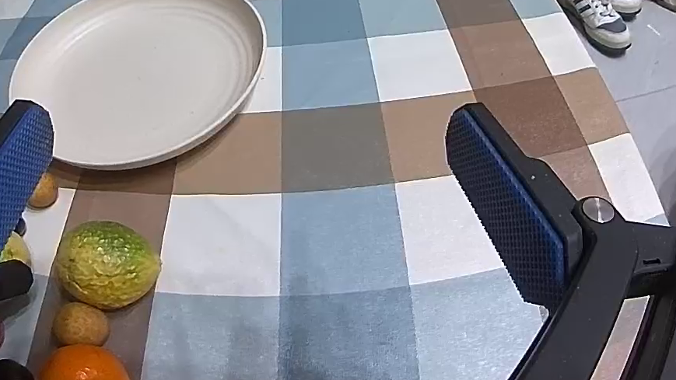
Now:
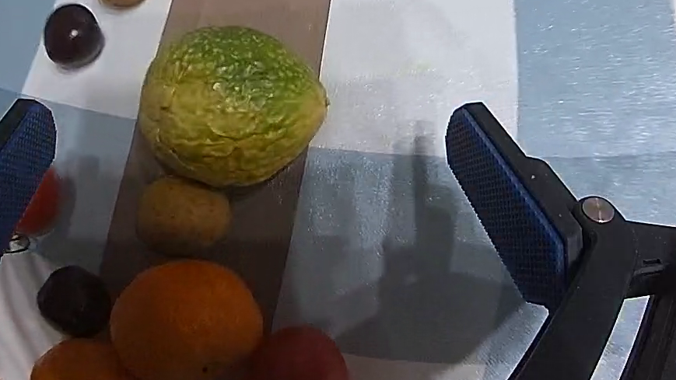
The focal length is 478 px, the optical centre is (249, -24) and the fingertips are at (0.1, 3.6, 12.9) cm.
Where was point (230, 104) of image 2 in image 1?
[106, 258]
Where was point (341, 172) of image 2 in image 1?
[174, 305]
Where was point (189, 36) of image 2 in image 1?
[82, 226]
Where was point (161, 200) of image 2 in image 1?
[67, 314]
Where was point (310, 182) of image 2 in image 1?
[156, 310]
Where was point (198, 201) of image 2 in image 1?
[90, 314]
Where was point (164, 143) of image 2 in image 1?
[70, 279]
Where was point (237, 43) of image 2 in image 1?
[110, 229]
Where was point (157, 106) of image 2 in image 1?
[67, 258]
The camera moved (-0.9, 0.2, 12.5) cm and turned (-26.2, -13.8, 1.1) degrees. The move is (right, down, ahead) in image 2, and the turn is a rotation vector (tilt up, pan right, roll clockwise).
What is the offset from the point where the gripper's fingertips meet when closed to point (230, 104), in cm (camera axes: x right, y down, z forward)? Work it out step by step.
Match in image 1: (106, 258)
Lens distortion: too large to triangulate
Estimated depth ~ 12.8 cm
Right of the camera = (x - centre x) * depth / focal length = (230 - 249) * 12.8 / 478 = -0.5 cm
Down from the camera = (y - centre y) * depth / focal length = (104 - (-24)) * 12.8 / 478 = 3.4 cm
From the fingertips = (right, down, depth) - fingertips = (-0.5, 3.4, 12.8) - (0.1, 3.6, 12.9) = (-0.6, -0.2, -0.1) cm
Would the fingertips close on that exact spot? yes
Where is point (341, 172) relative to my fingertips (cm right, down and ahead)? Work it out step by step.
Match in image 1: (174, 305)
Lens distortion: too large to triangulate
Estimated depth ~ 14.4 cm
Right of the camera ~ 3.0 cm
Down from the camera ~ 6.4 cm
From the fingertips = (right, down, depth) - fingertips = (3.0, 6.4, 14.4) - (0.1, 3.6, 12.9) = (2.9, 2.8, 1.5) cm
Would the fingertips close on that exact spot? no
